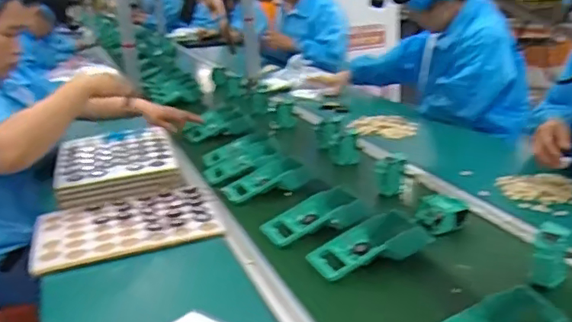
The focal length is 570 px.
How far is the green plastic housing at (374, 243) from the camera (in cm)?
92.8
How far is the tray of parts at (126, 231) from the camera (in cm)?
105.8
